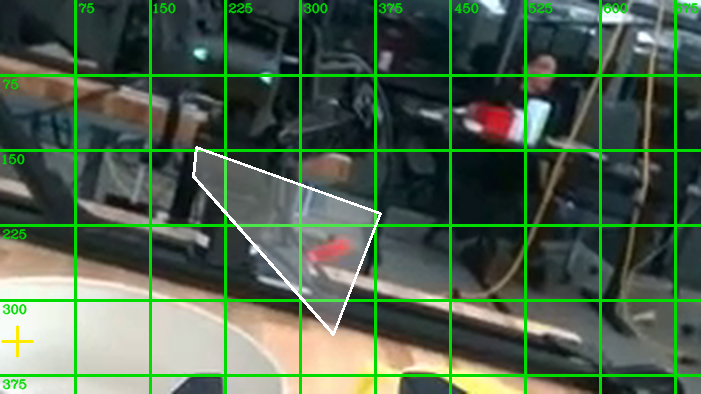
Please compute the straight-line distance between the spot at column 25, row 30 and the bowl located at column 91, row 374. roughly 0.291 m
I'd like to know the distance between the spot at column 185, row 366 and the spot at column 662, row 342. roughly 4.354 m
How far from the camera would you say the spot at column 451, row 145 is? roughly 4.540 m
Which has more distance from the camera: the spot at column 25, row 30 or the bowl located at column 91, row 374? the spot at column 25, row 30
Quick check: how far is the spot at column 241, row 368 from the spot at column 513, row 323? roughly 0.504 m
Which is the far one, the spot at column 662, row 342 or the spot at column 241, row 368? the spot at column 662, row 342
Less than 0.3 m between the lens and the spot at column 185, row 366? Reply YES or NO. NO
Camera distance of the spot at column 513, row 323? roughly 0.921 m
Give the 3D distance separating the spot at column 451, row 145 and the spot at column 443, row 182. roughly 0.197 m
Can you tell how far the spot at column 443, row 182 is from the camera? roughly 4.587 m
